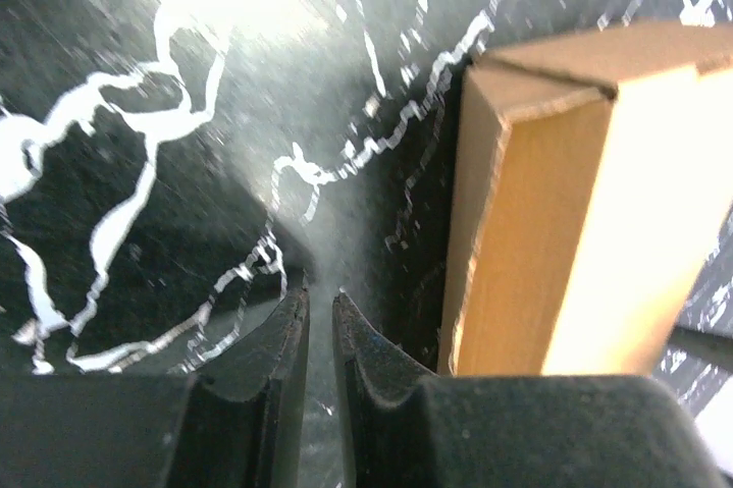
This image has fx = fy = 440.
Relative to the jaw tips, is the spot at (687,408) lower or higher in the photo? lower
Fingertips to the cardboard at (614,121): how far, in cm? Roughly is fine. 10 cm
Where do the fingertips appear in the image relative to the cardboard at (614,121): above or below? below
